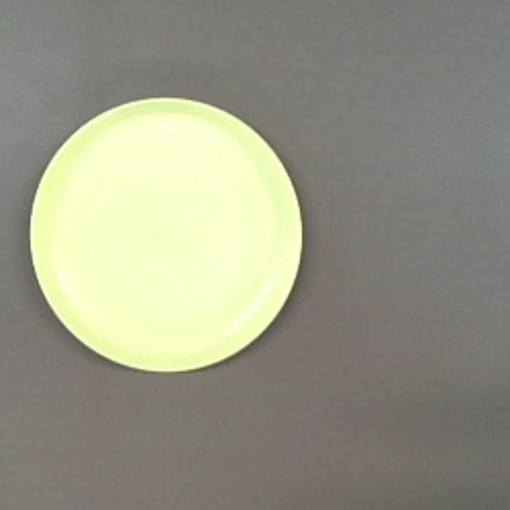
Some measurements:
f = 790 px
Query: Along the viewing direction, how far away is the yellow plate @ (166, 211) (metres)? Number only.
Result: 0.544
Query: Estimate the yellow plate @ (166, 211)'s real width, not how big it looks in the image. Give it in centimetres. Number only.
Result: 18.3
